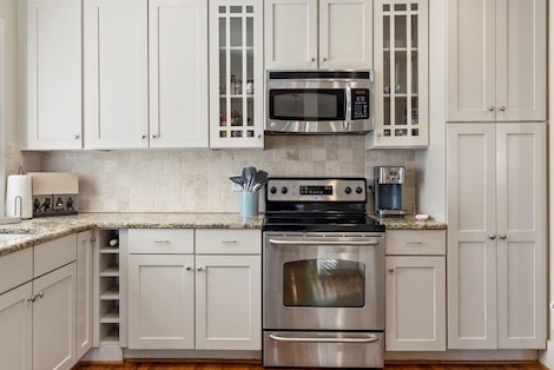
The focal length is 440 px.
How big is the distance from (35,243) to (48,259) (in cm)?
18

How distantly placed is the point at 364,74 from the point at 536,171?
1195 millimetres

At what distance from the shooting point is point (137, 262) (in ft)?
8.94

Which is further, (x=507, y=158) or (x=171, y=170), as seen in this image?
(x=171, y=170)

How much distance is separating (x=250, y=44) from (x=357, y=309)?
185 cm

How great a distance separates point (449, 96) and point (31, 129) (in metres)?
2.74

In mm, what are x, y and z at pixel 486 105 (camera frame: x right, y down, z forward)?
(1271, -486, 2736)

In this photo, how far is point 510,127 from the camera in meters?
2.73

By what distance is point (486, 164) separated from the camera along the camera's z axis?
2737 millimetres

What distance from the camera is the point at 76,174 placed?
10.4 feet

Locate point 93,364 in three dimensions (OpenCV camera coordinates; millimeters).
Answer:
(-1142, 1118, 2755)

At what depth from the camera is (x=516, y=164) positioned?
2.73 m

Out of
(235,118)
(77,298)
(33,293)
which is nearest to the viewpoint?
(33,293)

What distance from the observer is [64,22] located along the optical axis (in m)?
2.94

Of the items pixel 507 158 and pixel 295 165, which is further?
pixel 295 165

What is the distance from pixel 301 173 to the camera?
3328 millimetres

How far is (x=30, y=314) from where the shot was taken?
6.70 ft

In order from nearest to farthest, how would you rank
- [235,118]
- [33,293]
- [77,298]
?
[33,293], [77,298], [235,118]

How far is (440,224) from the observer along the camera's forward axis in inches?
108

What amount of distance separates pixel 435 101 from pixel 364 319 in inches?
56.8

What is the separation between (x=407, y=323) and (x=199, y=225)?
4.59 ft

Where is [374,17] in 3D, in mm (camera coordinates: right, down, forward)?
(647, -1122, 2960)
